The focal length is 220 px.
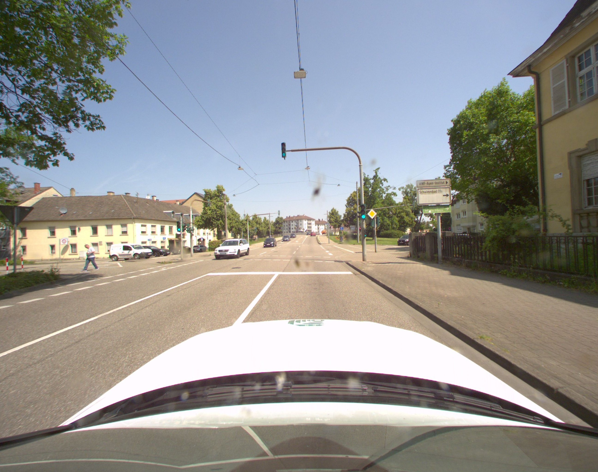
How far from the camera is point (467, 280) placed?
6703 millimetres

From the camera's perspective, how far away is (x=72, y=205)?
39.0m

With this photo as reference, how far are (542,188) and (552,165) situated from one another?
93 centimetres

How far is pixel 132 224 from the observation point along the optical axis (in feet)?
119

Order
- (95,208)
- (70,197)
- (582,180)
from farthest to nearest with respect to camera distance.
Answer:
(70,197) > (95,208) > (582,180)

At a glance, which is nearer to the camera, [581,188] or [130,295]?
[130,295]

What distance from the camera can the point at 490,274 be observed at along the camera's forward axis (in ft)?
24.2

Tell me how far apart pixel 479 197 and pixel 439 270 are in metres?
14.5

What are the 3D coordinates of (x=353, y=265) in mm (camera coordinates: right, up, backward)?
(2430, -1489, -10790)

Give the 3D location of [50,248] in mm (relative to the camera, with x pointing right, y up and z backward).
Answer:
(-41681, -2202, -36889)

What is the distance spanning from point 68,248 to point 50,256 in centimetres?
336

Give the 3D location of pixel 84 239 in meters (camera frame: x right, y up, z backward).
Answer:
(-35.71, -0.77, -36.56)

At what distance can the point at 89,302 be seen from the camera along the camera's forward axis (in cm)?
559

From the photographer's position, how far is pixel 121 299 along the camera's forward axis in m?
5.87

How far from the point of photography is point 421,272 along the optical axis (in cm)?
841

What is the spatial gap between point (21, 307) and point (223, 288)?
4.71 m

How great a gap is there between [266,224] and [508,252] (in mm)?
66362

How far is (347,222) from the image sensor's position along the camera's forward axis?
7397 centimetres

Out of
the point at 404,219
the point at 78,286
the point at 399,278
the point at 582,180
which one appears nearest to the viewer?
the point at 399,278

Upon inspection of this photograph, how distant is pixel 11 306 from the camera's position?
5584 millimetres

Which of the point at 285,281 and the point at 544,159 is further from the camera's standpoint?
the point at 544,159

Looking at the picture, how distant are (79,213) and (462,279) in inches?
2056
